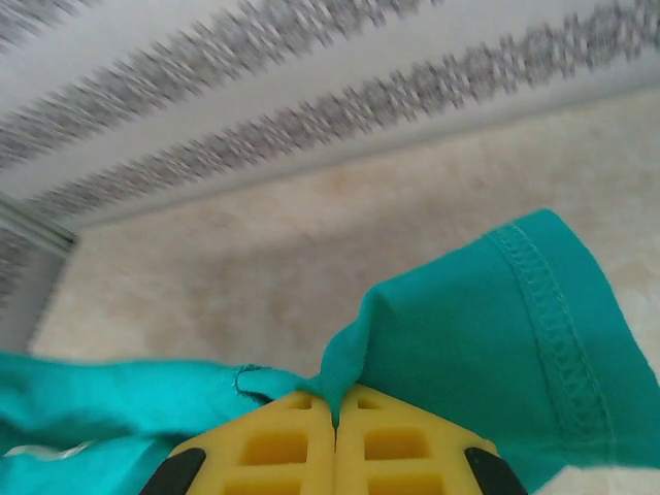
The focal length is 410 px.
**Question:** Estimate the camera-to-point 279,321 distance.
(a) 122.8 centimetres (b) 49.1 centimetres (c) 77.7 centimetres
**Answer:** (b)

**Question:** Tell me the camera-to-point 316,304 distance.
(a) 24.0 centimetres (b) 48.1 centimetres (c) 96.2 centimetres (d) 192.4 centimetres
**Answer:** (b)

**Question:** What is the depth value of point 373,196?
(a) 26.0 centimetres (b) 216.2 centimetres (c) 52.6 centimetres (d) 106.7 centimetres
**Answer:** (c)

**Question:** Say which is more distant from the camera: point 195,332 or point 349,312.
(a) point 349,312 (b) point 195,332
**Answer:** (b)

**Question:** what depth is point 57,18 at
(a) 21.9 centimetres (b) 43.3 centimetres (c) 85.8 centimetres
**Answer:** (b)

